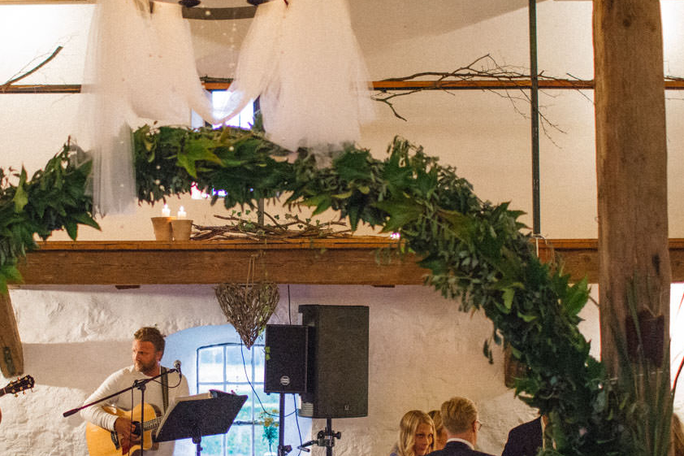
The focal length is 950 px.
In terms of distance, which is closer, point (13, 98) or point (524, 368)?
point (524, 368)

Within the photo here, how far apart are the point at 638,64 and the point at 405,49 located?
3.54 meters

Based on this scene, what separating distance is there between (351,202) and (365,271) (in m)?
2.31

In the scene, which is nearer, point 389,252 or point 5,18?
point 389,252

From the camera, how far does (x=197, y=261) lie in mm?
5629

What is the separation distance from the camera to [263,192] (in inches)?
137

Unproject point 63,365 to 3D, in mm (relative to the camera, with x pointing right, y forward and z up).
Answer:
(-1962, 6509, -968)

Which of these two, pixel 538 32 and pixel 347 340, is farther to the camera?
pixel 538 32

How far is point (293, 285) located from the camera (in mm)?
6693

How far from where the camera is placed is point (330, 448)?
18.9 feet

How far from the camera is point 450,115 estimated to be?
7.29 meters

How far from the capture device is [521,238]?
3519 millimetres

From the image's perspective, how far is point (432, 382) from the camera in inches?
266

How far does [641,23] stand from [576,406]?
1.52 m

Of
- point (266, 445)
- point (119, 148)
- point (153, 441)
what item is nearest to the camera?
point (119, 148)

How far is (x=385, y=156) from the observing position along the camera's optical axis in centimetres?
734

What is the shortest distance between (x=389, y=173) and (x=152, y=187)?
869 mm

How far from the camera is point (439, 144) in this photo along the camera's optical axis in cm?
725

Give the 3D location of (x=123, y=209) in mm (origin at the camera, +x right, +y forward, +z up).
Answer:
(-772, 3300, 67)

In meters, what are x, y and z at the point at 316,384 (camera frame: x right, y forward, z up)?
(-0.16, 5.86, -0.97)

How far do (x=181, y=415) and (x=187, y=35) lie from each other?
2.23 metres

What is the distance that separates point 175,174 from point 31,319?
11.7 ft

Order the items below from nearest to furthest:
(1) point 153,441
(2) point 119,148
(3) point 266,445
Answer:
(2) point 119,148, (1) point 153,441, (3) point 266,445
